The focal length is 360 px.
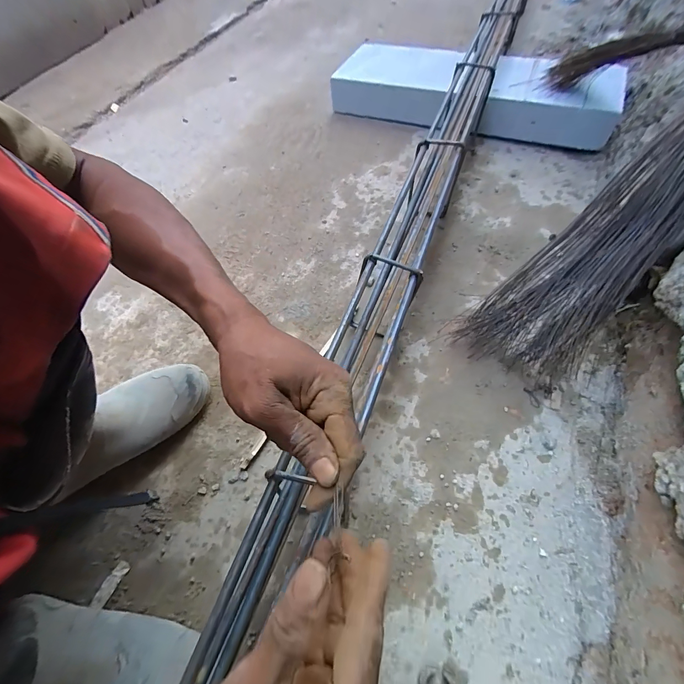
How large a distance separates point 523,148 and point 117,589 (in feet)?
3.197

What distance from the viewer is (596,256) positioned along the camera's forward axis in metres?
0.401

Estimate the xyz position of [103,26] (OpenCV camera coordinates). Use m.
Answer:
(-0.787, -1.042, 1.184)

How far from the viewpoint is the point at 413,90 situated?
29.91 inches

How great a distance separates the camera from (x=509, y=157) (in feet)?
2.428

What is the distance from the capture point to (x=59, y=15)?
1069 millimetres

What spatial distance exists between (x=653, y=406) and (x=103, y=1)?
5.955ft

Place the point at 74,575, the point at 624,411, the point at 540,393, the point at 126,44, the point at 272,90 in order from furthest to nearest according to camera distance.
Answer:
the point at 126,44, the point at 272,90, the point at 540,393, the point at 624,411, the point at 74,575

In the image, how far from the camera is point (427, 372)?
503mm

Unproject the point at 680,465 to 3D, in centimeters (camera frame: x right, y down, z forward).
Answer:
(28.2, 10.3, 29.7)

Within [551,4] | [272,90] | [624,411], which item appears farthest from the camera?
[551,4]

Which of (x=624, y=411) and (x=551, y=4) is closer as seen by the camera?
(x=624, y=411)

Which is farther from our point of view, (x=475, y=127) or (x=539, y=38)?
(x=539, y=38)

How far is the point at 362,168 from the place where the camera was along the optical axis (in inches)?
29.08

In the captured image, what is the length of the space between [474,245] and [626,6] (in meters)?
0.903

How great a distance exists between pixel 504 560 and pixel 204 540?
0.329 meters

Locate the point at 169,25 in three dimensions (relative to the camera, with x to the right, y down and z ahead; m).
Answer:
(-0.639, -1.172, 1.325)

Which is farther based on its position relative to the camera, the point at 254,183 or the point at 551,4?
the point at 551,4

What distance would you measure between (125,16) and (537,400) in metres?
1.788

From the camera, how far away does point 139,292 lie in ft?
2.044

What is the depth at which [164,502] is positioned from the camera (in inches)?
16.79

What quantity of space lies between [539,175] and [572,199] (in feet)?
0.272

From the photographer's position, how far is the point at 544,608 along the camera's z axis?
34.9 centimetres
